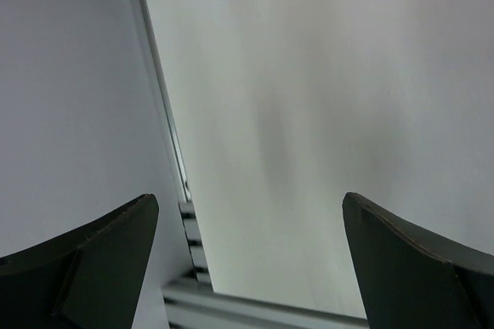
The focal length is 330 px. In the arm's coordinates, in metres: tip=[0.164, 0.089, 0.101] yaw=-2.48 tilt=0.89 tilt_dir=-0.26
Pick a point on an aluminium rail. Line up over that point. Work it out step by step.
Aluminium rail: pixel (259, 320)
Going straight down, the gripper lands at: (330, 166)
Gap right in the image ≈ -0.060 m
Gap up in the image ≈ -0.146 m
Image right, in the arm's axes = (cos(yaw), sin(yaw)) = (cos(-2.48), sin(-2.48)) = (-0.789, -0.614)
Image up, in the arm's axes = (-sin(yaw), cos(yaw)) = (0.614, -0.789)
Move = gap right · image right + gap up · image up = -0.060 · (-0.789, -0.614) + (-0.146) · (0.614, -0.789) = (-0.042, 0.152) m
Target = tip + move = (0.164, 0.089) + (-0.042, 0.152) = (0.122, 0.241) m
Distance to move = √((-0.042)² + 0.152²) = 0.158 m
Already lined up (within 0.02 m)? 0.158 ≥ 0.02, so no
